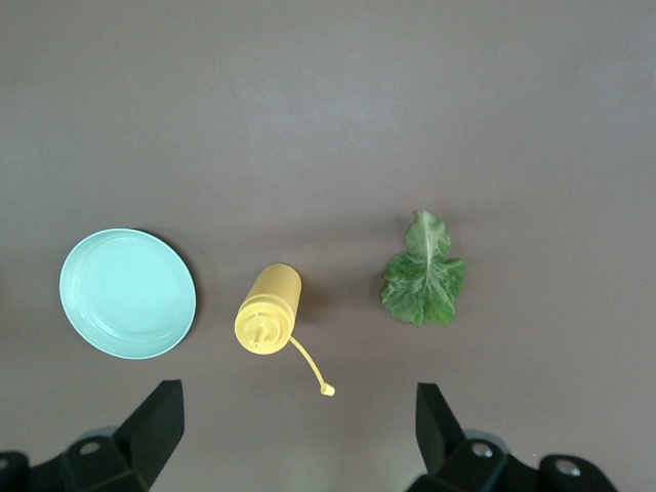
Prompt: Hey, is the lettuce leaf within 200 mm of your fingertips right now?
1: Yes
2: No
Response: 2

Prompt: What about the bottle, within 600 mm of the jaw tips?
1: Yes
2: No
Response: 1

